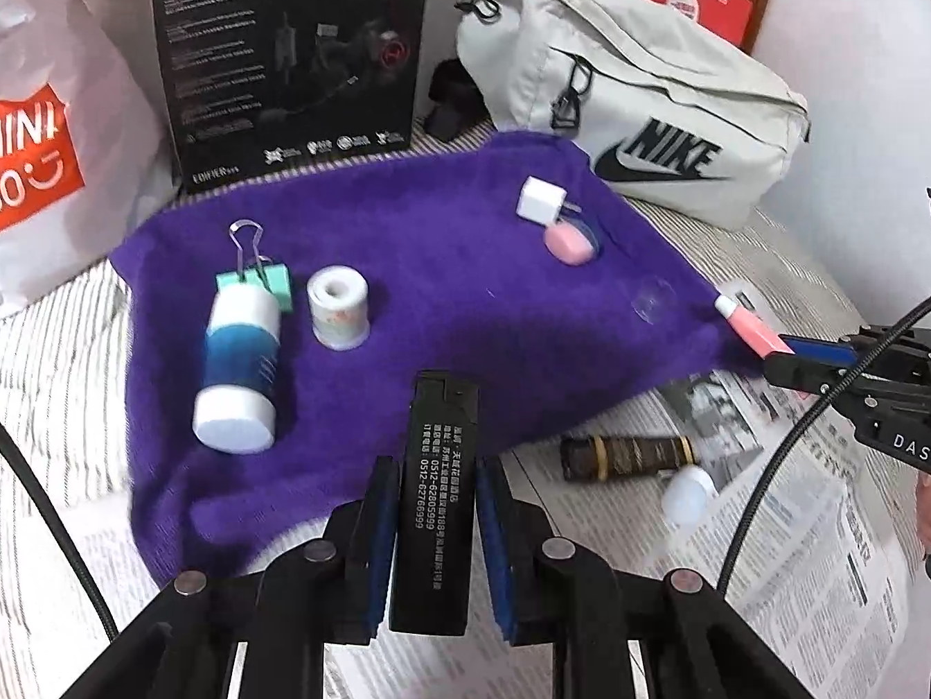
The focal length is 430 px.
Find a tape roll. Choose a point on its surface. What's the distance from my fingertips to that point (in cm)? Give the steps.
Where the fingertips would meet: pixel (435, 470), depth ≈ 13.1 cm
Tape roll: pixel (339, 306), depth ≈ 19.9 cm
Forward = object depth − fingertip depth = 19.9 − 13.1 = 6.8 cm
Right of the fingertips ≈ -4.6 cm
Down from the fingertips ≈ -6.0 cm
Total distance = √(forward² + right² + down²) = √(6.8² + (-4.6)² + (-6.0)²) = 10.2 cm
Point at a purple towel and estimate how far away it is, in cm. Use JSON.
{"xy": [443, 268], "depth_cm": 26.3}
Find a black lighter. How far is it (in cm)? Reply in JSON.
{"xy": [438, 482], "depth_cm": 11.4}
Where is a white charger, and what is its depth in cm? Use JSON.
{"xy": [544, 200], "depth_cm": 28.5}
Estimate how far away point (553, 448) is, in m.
0.203
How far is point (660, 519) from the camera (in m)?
0.183
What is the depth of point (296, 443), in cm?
18.4
